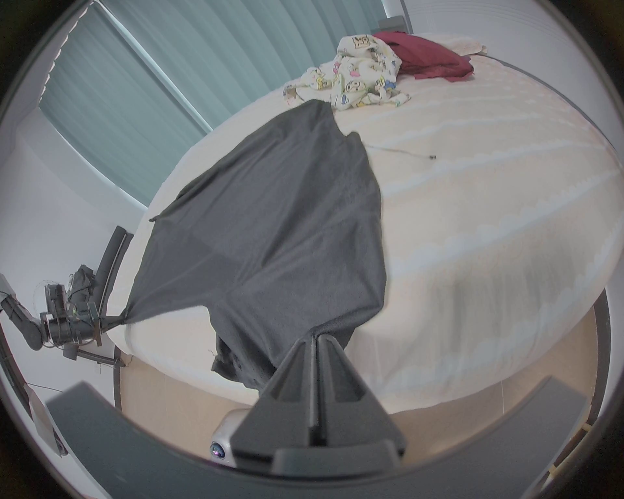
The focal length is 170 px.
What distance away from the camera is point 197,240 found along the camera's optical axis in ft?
0.787

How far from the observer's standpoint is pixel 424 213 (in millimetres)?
122

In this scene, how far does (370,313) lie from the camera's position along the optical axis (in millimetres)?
106

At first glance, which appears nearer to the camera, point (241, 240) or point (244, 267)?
point (244, 267)

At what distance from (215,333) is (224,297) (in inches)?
1.63

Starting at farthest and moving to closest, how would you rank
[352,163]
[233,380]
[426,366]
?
[352,163], [233,380], [426,366]

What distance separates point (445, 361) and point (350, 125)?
0.307 meters

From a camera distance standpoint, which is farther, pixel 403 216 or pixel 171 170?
pixel 171 170

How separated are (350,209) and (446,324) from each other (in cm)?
11.9

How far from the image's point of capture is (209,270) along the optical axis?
0.192 meters

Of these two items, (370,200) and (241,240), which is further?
(241,240)

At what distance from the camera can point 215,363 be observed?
0.132m

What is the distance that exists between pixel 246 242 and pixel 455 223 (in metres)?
0.203

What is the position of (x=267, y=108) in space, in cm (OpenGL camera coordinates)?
(-17.7, 56.6, -54.1)

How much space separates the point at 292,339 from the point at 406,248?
0.363ft

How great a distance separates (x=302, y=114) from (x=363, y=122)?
12.3 cm

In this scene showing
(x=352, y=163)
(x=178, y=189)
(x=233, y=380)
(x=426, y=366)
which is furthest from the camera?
(x=178, y=189)

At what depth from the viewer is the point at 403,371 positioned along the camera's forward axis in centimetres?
8.6

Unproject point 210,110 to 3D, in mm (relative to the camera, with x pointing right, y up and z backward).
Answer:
(-889, 1217, -1070)

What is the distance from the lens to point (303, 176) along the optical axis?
7.51 inches

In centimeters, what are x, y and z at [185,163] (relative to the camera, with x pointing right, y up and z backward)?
(-74.0, 50.5, -78.1)

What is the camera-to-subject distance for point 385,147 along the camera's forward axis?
175 millimetres

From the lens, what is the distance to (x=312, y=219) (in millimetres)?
164
